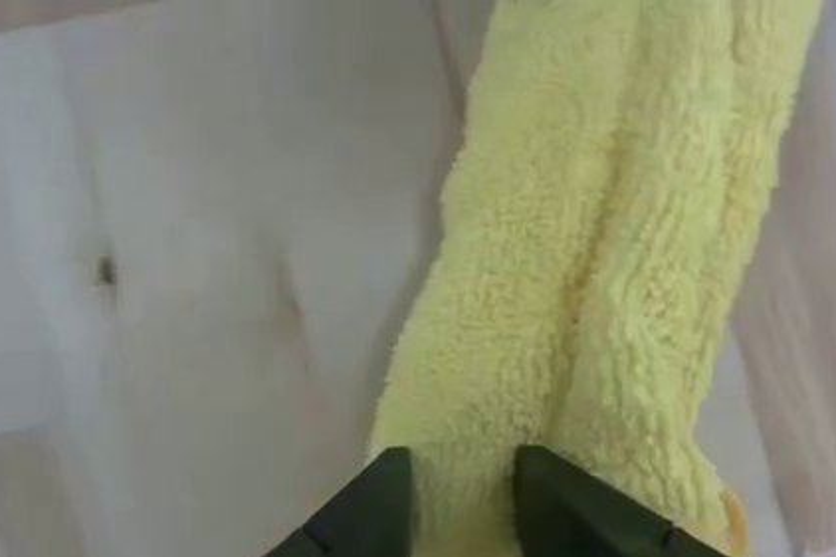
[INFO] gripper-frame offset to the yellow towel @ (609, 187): 2.5cm right; 4.5cm up; 1.7cm forward
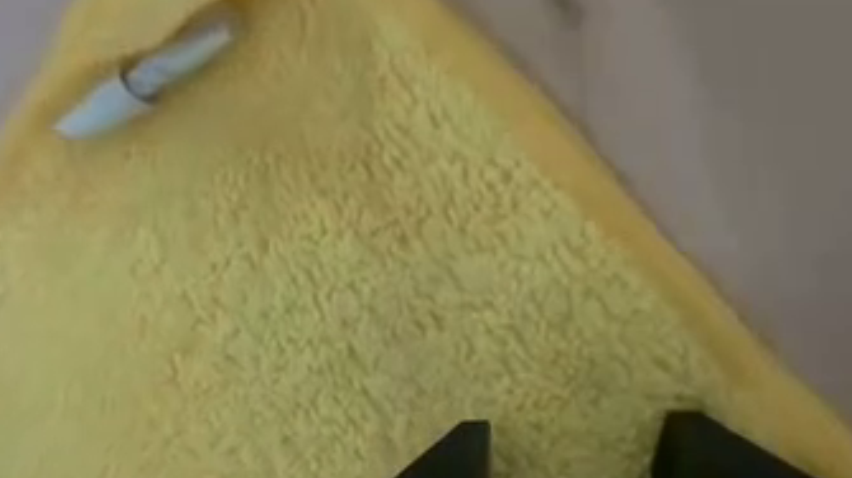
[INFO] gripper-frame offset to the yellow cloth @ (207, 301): 5.6cm left; 1.3cm up; 2.4cm forward
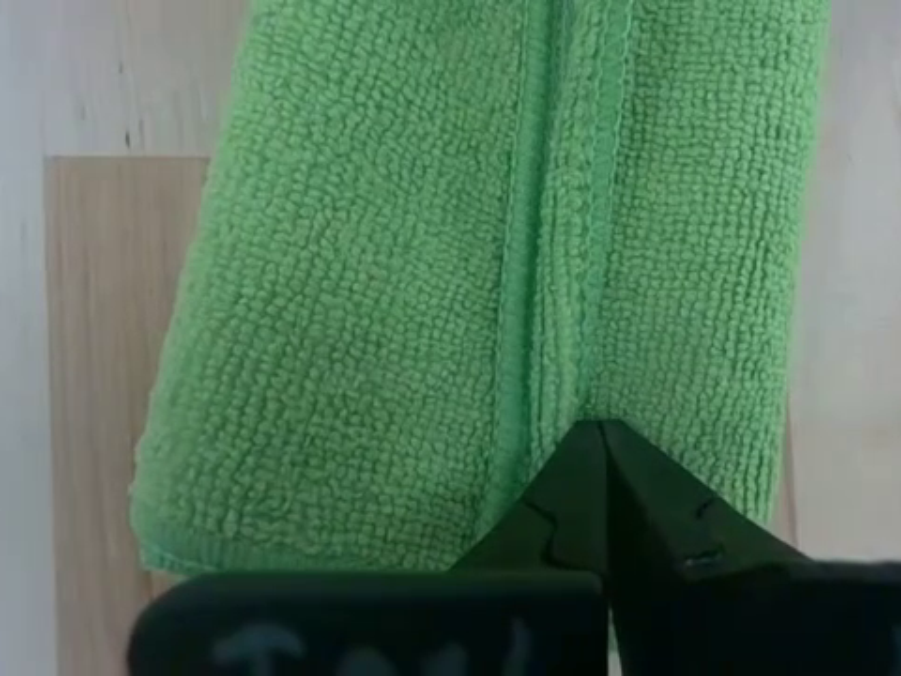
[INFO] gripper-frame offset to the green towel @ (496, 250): 1.7cm left; 3.2cm up; 1.1cm forward
